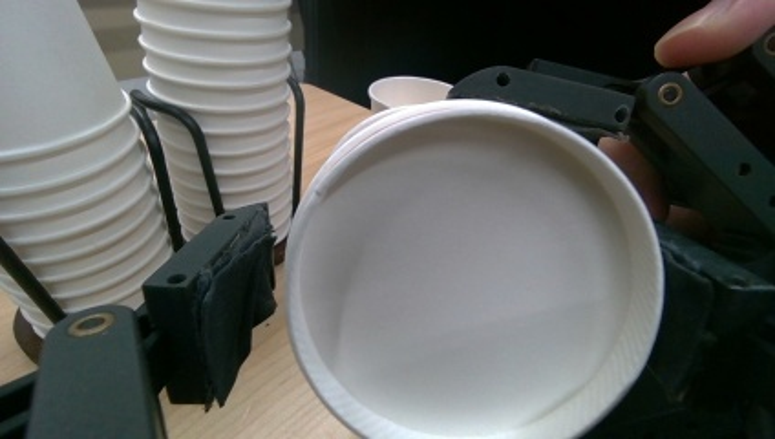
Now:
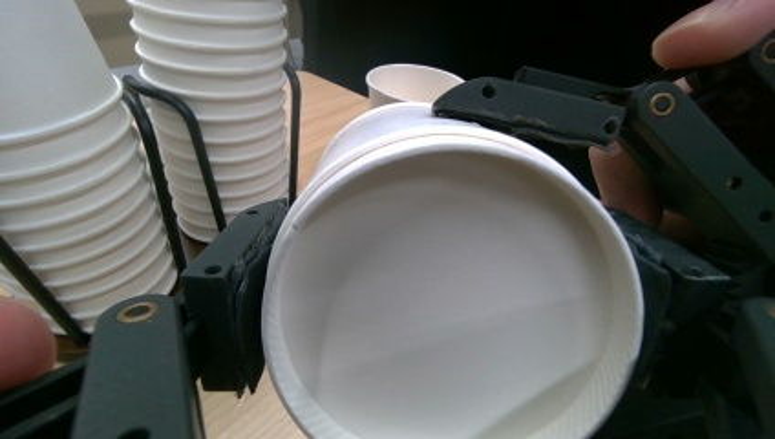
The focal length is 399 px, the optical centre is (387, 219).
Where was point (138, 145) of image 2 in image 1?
[145, 158]
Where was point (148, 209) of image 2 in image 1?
[155, 220]
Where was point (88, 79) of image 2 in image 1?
[98, 94]
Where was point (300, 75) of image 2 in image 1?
[304, 88]
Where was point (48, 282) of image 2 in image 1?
[55, 294]
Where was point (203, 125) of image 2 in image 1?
[209, 138]
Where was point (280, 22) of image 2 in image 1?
[285, 37]
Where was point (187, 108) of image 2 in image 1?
[193, 121]
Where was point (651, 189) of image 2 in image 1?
moved
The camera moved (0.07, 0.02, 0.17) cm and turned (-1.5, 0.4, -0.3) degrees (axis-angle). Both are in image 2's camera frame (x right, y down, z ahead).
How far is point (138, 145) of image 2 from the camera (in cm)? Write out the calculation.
In image 1: (145, 158)
Lens distortion: small
With the camera's turn undone = (145, 158) rotated by (1.5, -0.4, 0.3) degrees = (140, 146)
Shift in x = 140 − 138 = 2 px, too small to triangulate
Estimated depth ≈ 20.8 cm
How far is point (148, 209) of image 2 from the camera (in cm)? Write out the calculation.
In image 1: (155, 220)
Lens distortion: small
With the camera's turn undone = (155, 220) rotated by (1.5, -0.4, 0.3) degrees = (151, 208)
Shift in x = 151 − 148 = 3 px, too small to triangulate
Estimated depth ≈ 22.2 cm
